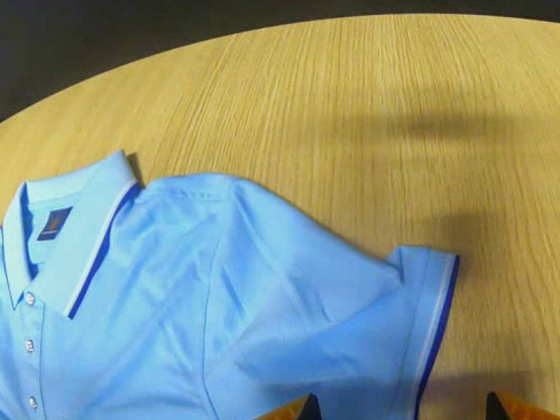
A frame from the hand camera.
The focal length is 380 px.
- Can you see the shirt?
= Yes.
